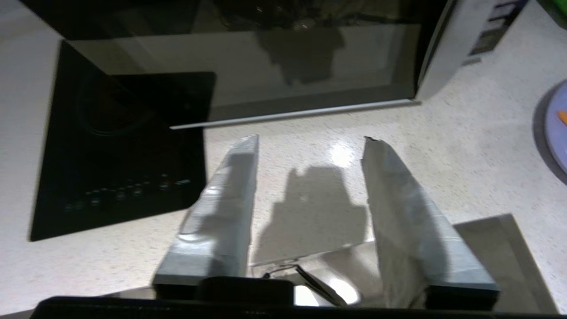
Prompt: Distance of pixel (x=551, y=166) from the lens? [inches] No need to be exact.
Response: Roughly 14 in.

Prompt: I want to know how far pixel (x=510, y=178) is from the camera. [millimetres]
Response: Roughly 349 mm.

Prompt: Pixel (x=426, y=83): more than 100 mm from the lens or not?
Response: Yes.

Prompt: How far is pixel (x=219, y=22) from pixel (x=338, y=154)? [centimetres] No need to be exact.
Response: Roughly 23 cm.

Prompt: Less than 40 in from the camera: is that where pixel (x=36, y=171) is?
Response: Yes.

